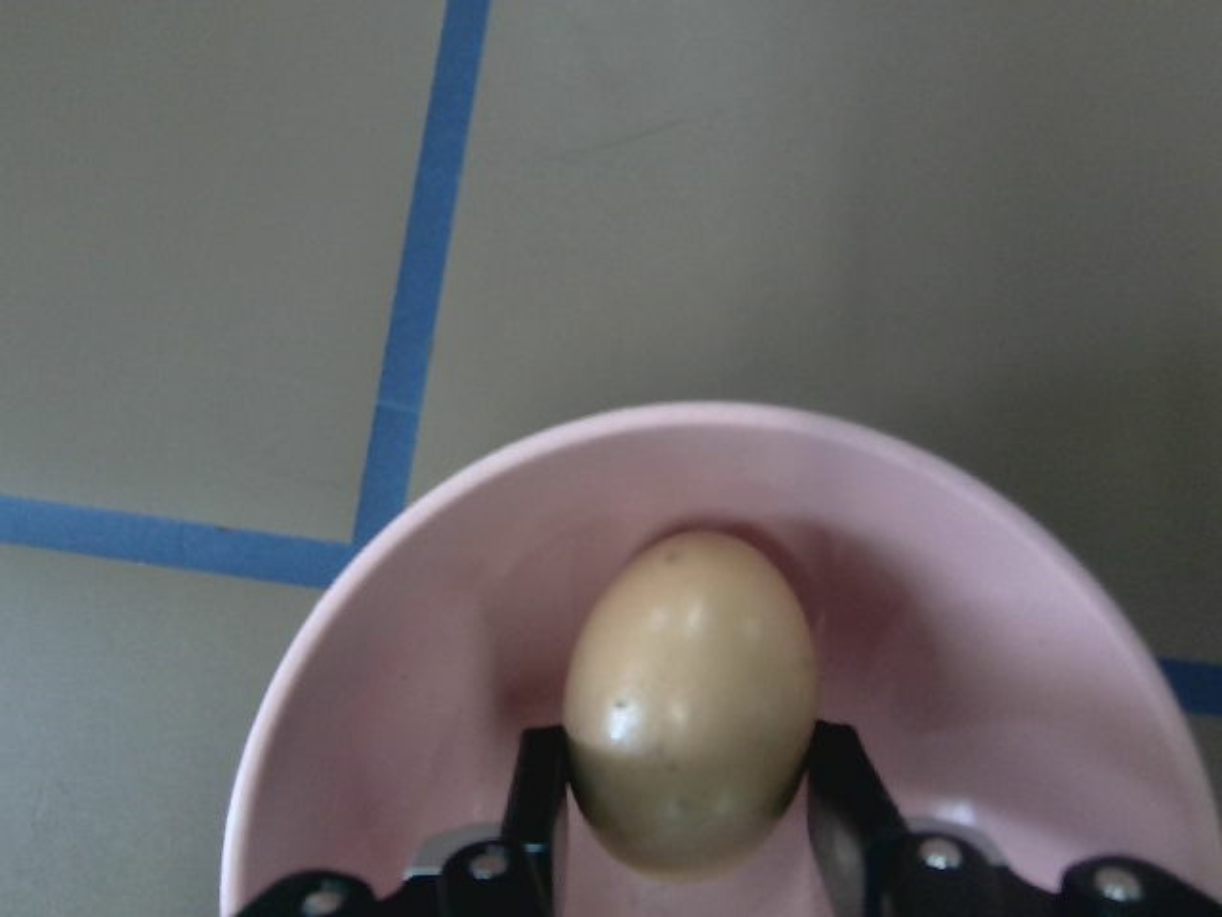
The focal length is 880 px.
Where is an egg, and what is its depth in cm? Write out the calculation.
Position in the image: (694, 673)
Endpoints: (652, 873), (727, 535)
Size in pixels = √((727 − 652)² + (873 − 535)²) = 346 px
True size ≈ 5.5 cm
Depth = focal length × true size / size in pixels = 880 × 5.5 / 346 = 14.0 cm
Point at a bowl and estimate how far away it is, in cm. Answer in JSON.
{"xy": [1007, 702], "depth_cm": 14.7}
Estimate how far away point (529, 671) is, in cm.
16.8
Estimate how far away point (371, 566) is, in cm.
13.2
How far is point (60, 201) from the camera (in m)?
0.199
